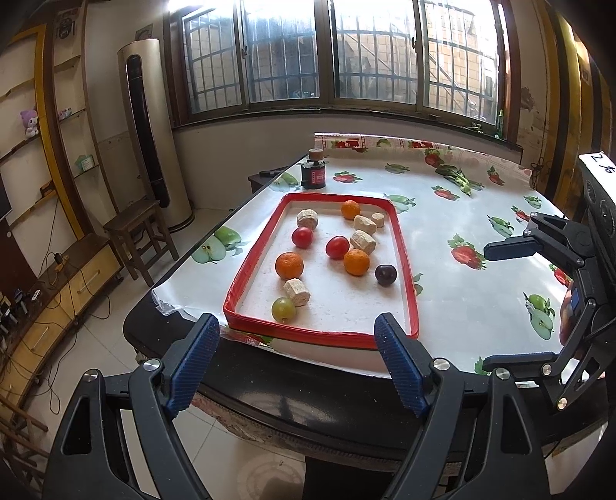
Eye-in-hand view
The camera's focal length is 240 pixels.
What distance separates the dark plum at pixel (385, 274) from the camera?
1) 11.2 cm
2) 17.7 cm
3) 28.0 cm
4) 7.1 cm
3

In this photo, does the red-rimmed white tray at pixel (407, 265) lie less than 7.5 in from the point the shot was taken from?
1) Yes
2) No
2

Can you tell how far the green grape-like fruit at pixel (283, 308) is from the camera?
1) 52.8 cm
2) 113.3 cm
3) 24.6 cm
3

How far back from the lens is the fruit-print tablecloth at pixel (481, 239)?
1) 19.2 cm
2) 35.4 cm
2

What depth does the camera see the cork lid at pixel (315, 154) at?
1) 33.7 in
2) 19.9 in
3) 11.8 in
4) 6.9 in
2

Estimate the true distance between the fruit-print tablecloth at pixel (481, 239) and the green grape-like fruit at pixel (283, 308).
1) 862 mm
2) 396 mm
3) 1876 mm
2

